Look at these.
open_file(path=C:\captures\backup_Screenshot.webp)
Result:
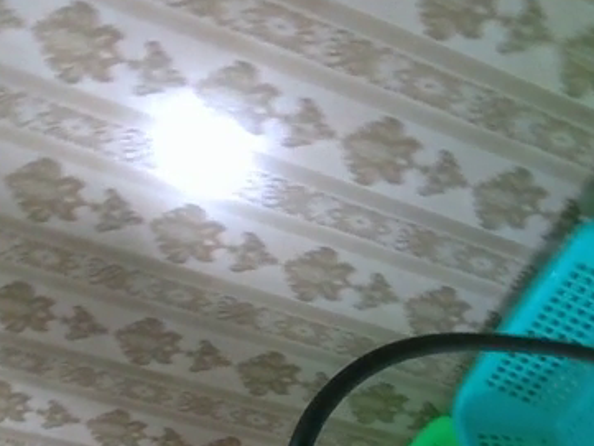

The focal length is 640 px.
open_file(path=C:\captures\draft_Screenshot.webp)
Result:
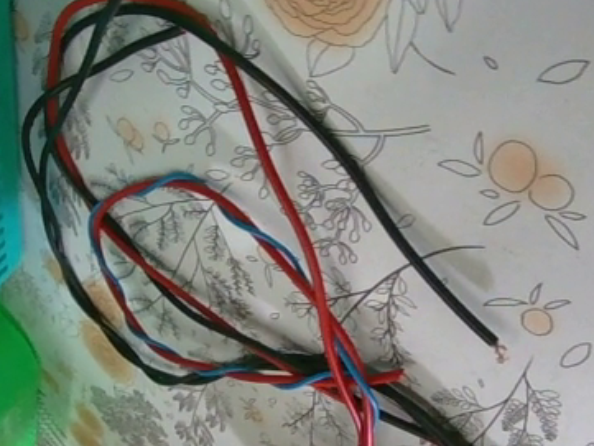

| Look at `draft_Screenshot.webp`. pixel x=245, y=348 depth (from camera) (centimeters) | 26 |
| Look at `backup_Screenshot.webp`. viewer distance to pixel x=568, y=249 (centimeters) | 58 |
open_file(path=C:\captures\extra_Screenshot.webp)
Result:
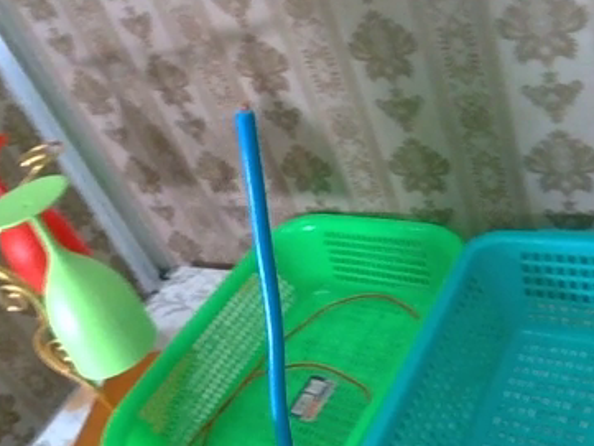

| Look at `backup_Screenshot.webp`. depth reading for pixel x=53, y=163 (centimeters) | 57 |
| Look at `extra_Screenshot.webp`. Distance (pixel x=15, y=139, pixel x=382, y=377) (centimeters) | 57 |
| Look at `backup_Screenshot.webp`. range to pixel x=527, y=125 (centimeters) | 57 |
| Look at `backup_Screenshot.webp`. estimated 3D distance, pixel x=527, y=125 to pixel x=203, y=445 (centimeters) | 51 |
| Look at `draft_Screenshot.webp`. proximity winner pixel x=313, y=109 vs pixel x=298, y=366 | pixel x=313, y=109 |
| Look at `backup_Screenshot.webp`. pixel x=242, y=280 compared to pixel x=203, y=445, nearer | pixel x=242, y=280 |
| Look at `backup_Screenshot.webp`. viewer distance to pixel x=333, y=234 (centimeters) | 62 |
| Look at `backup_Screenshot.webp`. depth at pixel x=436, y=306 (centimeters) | 67 |
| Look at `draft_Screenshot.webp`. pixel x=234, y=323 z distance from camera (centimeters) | 25 |
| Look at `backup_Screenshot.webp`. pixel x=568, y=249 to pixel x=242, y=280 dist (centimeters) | 31 |
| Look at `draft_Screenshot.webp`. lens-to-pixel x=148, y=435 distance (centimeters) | 37 |
